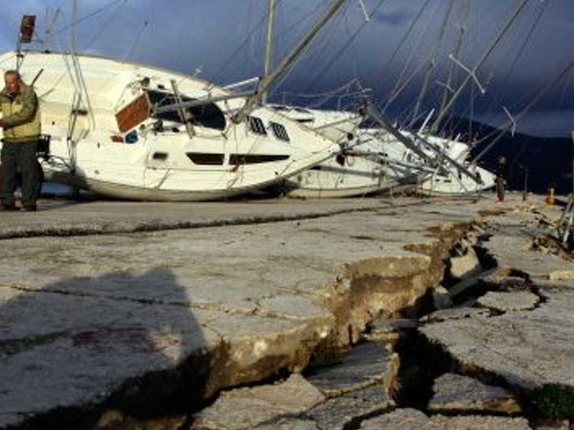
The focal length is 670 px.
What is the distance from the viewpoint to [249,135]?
14.6 metres

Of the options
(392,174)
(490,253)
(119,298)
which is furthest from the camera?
(392,174)

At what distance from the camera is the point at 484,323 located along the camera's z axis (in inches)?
136

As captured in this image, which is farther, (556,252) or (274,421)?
(556,252)

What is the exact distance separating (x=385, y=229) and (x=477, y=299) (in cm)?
283

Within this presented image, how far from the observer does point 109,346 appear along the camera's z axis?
7.02 ft

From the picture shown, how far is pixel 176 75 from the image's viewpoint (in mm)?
14018

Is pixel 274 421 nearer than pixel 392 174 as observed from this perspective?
Yes

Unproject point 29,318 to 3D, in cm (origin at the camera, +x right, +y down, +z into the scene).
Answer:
(-93, 37, 242)

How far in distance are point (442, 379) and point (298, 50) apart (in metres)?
9.00

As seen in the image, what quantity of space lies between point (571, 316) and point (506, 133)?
17.9 metres

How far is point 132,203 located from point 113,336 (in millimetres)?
9304

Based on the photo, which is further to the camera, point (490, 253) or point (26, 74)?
point (26, 74)

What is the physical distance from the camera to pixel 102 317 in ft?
8.22

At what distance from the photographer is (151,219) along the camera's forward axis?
6700mm

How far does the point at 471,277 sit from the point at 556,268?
0.81 metres

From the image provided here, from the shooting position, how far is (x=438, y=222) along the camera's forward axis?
8.54 metres

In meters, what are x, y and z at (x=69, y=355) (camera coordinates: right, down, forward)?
(-0.65, 0.42, 2.03)

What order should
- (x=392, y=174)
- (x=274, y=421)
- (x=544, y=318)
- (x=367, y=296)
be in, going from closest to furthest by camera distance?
1. (x=274, y=421)
2. (x=544, y=318)
3. (x=367, y=296)
4. (x=392, y=174)

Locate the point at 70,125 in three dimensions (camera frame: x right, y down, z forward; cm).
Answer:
(-410, -170, 1279)

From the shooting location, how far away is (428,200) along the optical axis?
18871mm

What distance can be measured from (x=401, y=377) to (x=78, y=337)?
55.4 inches

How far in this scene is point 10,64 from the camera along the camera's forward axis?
1309 cm
